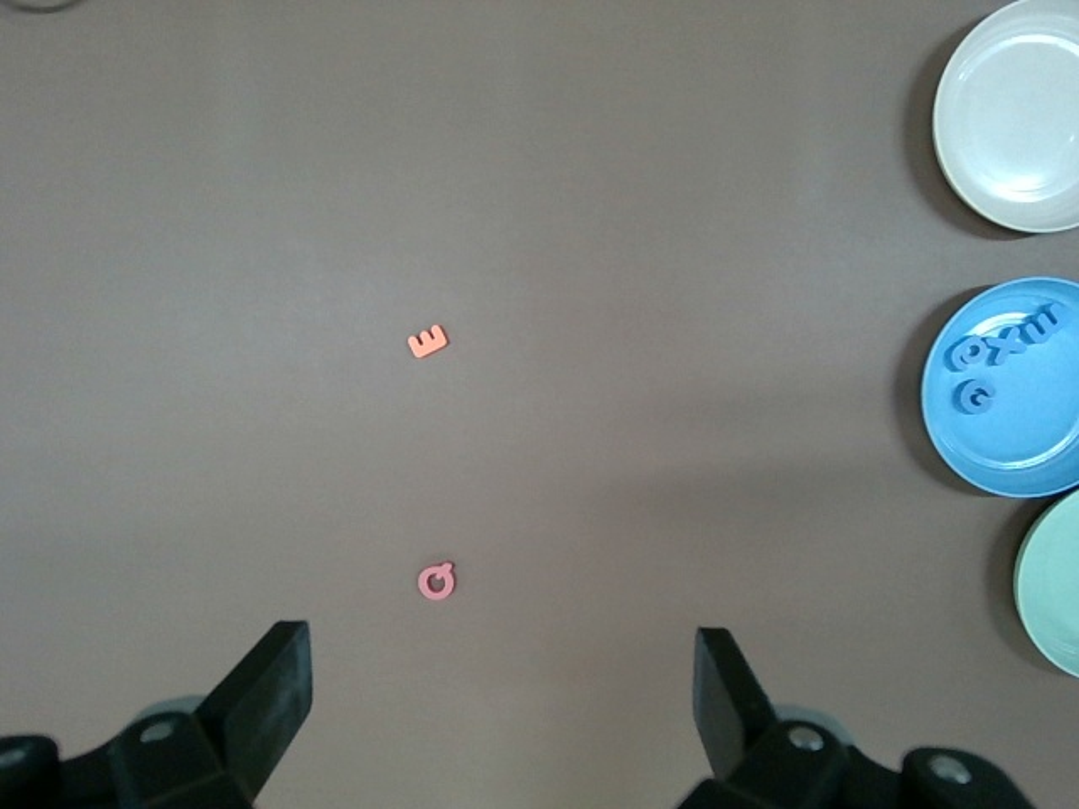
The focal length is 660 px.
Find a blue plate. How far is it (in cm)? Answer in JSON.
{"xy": [1002, 366], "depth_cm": 59.9}
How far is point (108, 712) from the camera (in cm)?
63.0
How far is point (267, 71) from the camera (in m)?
0.58
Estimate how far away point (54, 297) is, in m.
0.59
